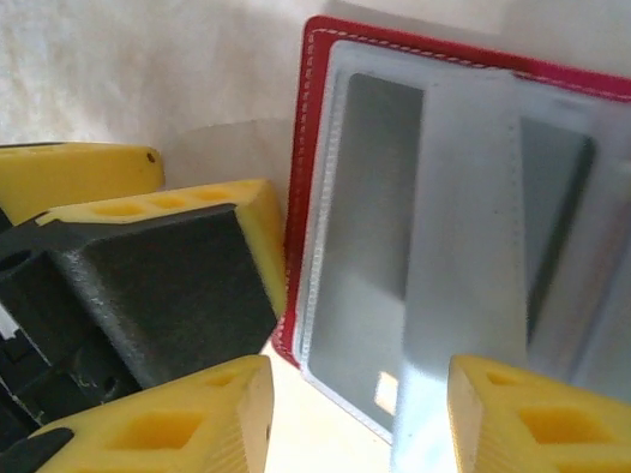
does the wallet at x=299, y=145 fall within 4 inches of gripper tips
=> yes
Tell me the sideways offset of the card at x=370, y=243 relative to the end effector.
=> 0.1 inches right
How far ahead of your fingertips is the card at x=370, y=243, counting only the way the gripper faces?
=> 1.4 inches
